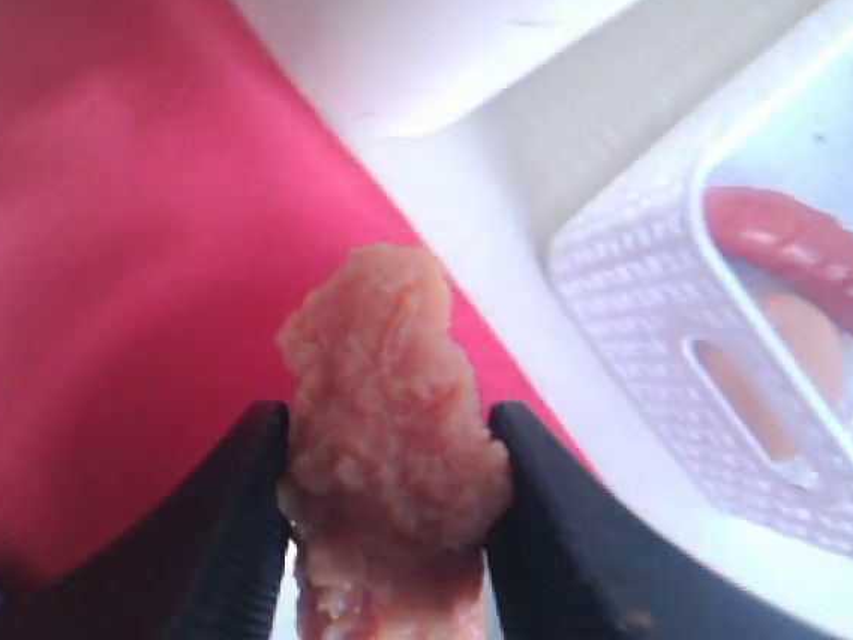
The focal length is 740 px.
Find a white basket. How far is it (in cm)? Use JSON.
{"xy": [642, 279], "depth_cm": 20.7}
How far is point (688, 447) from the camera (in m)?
0.25
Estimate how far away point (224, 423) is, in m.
0.22
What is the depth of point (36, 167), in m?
0.21
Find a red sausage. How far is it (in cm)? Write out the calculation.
Position in the image: (765, 228)
Opposite edges: (779, 276), (820, 211)
Span in the image = √((820 − 779)² + (276 − 211)²) = 77 px
True span ≈ 2.6 cm
Distance = focal length × true span ÷ span in the image = 740 × 2.6 ÷ 77 = 25.0 cm
